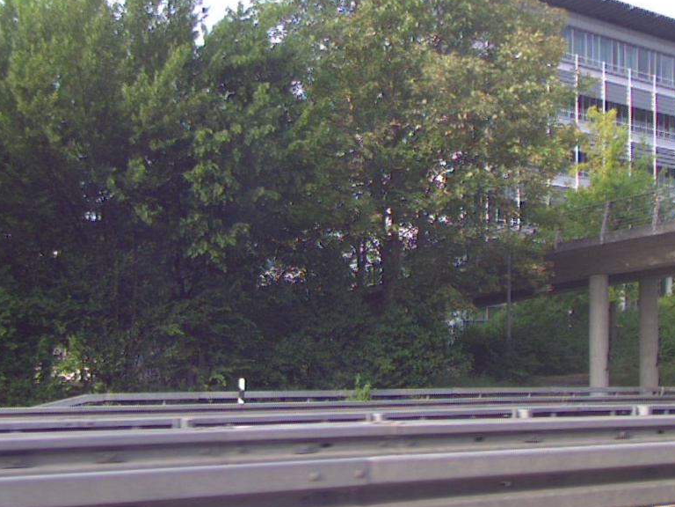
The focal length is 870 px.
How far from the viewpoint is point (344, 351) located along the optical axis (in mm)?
24850

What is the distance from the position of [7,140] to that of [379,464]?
1565 centimetres

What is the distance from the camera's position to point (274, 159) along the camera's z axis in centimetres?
2078

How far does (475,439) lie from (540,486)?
356 mm

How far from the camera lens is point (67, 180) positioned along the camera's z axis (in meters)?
19.6

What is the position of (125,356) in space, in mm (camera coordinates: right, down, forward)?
(-5141, 2365, 20397)

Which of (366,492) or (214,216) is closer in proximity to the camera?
(366,492)

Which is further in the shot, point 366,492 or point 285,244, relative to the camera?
point 285,244

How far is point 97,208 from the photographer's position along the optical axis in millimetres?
21099

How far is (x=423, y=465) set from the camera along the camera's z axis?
3.69 m

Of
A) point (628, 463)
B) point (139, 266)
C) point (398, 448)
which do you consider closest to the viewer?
point (398, 448)

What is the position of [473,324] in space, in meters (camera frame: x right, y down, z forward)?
(6.26, 3.30, 42.33)

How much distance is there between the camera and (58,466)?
2.93 meters

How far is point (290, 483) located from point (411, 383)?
20.7 metres

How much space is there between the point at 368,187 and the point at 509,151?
4.07 meters

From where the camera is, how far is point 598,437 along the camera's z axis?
4666 mm

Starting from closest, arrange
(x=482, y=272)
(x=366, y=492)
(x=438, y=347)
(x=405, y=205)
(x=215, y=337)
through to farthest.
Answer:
(x=366, y=492)
(x=215, y=337)
(x=405, y=205)
(x=438, y=347)
(x=482, y=272)

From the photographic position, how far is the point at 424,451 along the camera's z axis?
3725 mm

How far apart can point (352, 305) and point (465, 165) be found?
4.89 metres

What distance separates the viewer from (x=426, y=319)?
26014 mm

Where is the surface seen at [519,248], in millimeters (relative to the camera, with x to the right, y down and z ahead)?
(5566, -84, 28474)

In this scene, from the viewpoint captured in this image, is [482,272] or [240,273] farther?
[482,272]

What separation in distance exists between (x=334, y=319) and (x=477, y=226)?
5.52 metres
